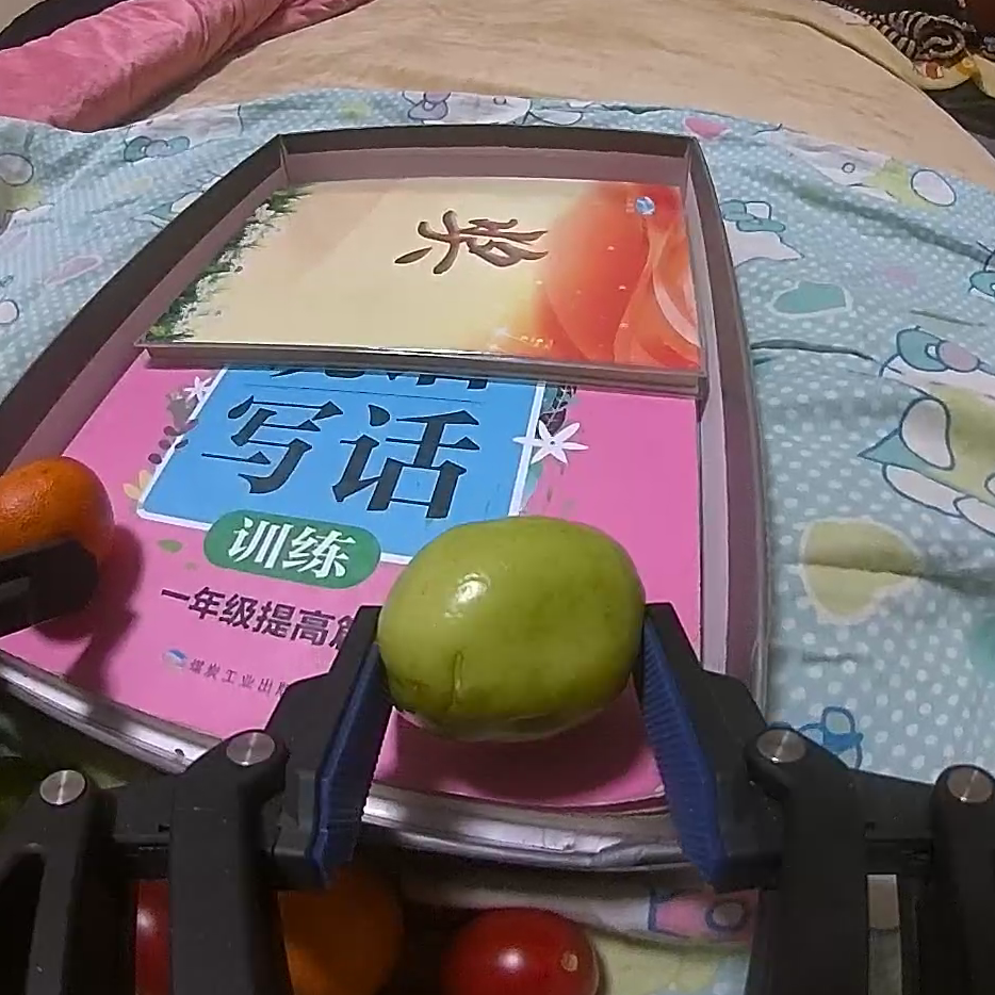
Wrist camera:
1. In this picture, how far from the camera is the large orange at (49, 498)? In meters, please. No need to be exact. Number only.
0.14
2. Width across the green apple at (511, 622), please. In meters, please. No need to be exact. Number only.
0.04
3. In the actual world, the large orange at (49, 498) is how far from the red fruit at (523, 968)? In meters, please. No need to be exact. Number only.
0.15
